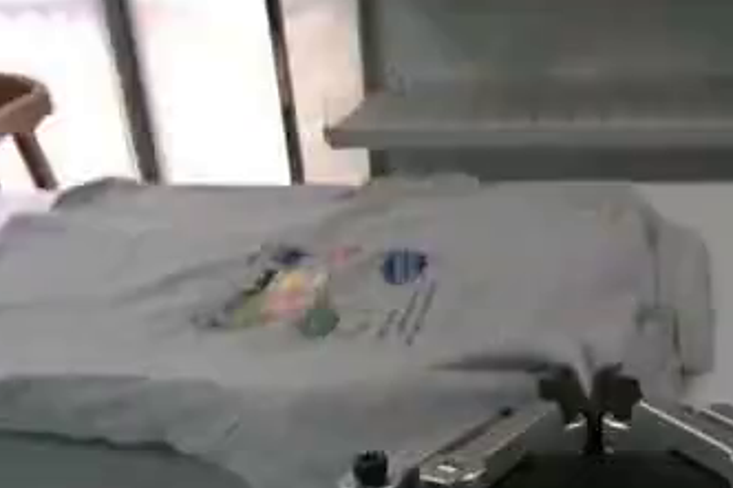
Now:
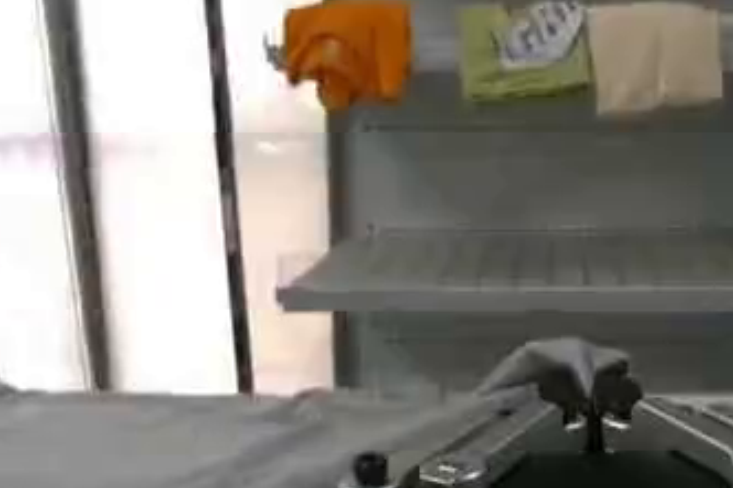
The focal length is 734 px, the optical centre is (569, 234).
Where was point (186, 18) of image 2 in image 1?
out of view
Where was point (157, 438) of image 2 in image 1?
[263, 214]
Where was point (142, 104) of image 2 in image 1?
out of view
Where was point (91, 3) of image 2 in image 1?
out of view
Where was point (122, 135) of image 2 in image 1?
out of view
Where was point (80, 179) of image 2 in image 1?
[124, 38]
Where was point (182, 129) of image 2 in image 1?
out of view
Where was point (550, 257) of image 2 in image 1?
[569, 100]
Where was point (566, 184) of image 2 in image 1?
[583, 33]
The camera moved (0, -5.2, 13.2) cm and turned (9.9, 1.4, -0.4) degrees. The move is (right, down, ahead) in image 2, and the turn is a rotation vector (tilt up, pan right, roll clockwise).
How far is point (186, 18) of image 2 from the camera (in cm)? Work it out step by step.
Match in image 1: out of view, so can't triangulate
Estimated depth ≈ 165.7 cm
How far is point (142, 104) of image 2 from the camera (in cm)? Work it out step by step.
Match in image 1: out of view, so can't triangulate
Estimated depth ≈ 170.0 cm
